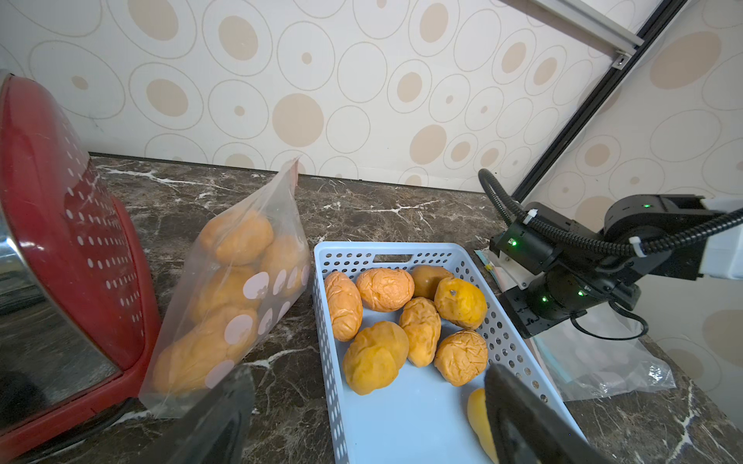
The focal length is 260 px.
Query: After a 180-degree roll of the camera about its lens axis, is the red toaster pictured to the right or left of the potato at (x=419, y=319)?
Result: right
Query: If the potato and the red toaster got mixed up and traded places, where would the potato sit relative to the red toaster afterward, right or left?
Result: left
Query: Dragging both straight at the camera, does the red toaster reach it after the potato?
Result: no
